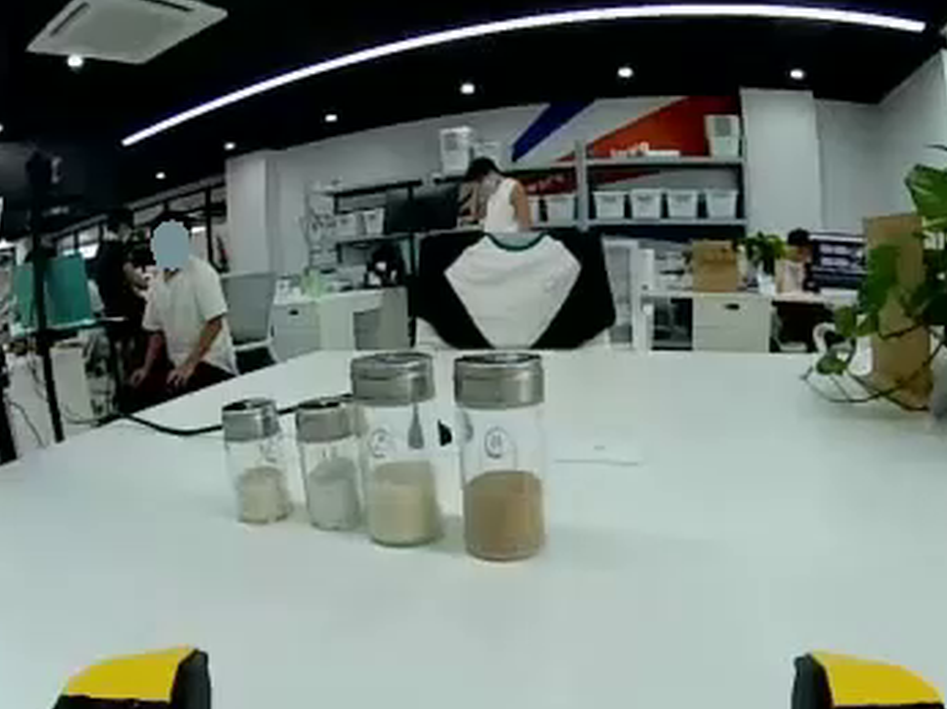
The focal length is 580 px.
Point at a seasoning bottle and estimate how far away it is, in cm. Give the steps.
Pixel: (496, 381)
Endpoints: (461, 457), (543, 457)
Size in pixels = 543 - 461 = 82 px
True size ~ 4.9 cm
Depth = focal length * true size / size in pixels = 580 * 4.9 / 82 = 34.7 cm
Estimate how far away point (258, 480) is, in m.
0.399
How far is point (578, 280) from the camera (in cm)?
132.7
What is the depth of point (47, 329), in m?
1.503
